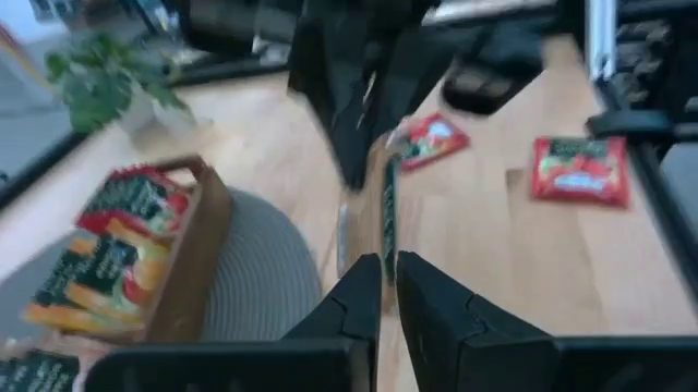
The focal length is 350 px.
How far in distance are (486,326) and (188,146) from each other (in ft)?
1.666

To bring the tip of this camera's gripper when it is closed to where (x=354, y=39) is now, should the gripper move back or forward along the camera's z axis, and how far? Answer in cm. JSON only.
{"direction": "forward", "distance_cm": 6.3}

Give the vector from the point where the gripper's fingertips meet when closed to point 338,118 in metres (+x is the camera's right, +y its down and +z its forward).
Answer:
(-0.017, -0.059, 0.065)

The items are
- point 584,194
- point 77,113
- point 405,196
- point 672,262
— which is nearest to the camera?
point 672,262

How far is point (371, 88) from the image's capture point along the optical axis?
0.177m

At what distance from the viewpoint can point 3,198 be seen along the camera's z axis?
1.577 feet

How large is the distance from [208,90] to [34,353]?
499 millimetres

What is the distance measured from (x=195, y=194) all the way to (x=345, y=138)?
0.184 metres

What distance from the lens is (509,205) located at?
279mm

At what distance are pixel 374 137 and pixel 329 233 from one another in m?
0.148

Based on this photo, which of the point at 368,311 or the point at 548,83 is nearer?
the point at 368,311

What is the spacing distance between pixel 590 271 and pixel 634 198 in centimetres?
7.7

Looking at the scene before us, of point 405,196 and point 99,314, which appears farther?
point 405,196

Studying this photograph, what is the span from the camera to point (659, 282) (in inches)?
8.33

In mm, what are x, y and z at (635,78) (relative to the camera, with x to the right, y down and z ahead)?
(386, -165, 476)

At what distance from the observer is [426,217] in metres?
0.291

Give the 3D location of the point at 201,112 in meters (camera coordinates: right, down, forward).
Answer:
(-0.239, -0.138, 0.556)

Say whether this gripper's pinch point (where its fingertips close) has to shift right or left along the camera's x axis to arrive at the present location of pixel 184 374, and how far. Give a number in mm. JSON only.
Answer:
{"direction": "left", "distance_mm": 27}

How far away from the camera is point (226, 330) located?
10.27 inches

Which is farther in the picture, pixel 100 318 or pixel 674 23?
pixel 674 23

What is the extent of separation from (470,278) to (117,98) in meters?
0.499

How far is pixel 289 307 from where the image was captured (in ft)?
0.856

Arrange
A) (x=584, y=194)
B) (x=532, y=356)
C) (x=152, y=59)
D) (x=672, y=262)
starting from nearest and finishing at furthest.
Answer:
(x=532, y=356) → (x=672, y=262) → (x=584, y=194) → (x=152, y=59)

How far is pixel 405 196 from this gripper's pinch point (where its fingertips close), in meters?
0.208

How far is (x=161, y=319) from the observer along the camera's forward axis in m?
0.230

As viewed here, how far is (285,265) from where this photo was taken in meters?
0.290

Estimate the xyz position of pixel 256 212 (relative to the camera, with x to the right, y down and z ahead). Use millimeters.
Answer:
(-93, 13, 344)
